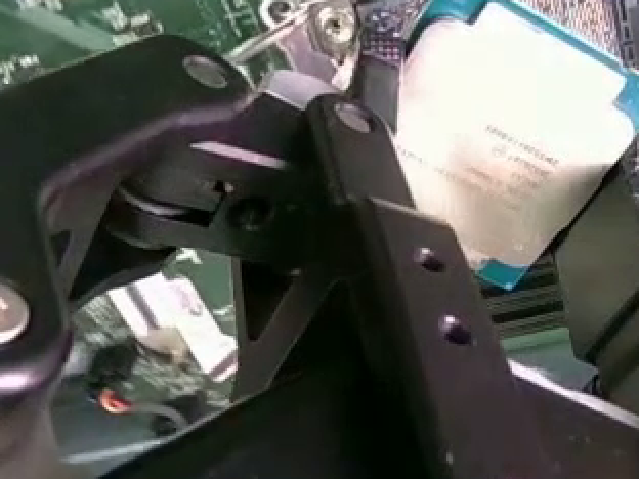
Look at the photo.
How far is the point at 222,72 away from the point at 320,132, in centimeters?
1.5 cm
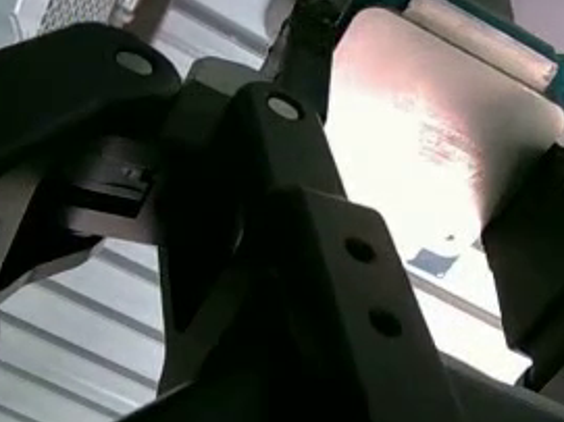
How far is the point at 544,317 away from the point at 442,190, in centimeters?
3.2 cm
